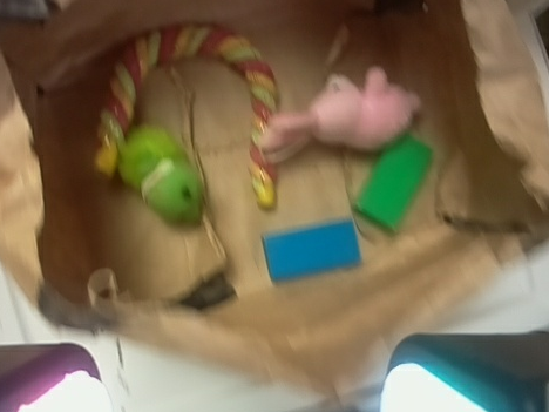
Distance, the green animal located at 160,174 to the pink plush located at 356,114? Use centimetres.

12.8 centimetres

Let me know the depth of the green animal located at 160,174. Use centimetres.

24.2 centimetres

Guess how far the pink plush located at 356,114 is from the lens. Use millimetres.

251 millimetres

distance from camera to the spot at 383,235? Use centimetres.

28.1 centimetres

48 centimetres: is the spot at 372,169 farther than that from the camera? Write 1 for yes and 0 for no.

0

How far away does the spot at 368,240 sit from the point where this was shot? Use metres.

0.281 metres

